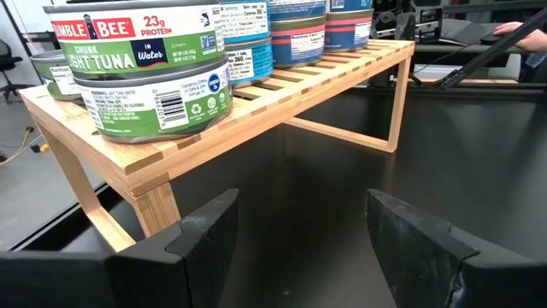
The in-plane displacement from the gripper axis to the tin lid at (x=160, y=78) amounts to 2.5 inches left and 1.8 inches up.
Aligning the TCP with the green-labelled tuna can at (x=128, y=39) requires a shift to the left.
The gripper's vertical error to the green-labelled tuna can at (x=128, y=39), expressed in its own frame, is 2.4 inches up.
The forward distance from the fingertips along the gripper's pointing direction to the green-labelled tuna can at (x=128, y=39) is 1.2 inches.
